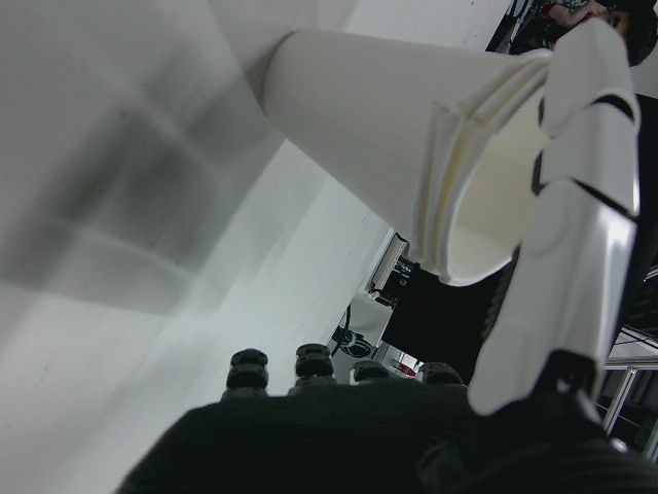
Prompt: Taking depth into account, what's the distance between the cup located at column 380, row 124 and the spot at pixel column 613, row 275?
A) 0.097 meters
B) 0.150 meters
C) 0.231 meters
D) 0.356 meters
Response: A

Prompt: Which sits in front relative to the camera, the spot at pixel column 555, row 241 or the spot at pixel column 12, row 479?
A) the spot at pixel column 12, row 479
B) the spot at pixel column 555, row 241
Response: B

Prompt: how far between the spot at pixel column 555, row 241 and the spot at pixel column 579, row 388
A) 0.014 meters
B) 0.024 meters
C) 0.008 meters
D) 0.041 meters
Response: B

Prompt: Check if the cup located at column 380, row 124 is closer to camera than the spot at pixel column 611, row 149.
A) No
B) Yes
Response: A

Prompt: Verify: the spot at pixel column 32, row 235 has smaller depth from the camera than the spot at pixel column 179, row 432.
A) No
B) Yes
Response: A

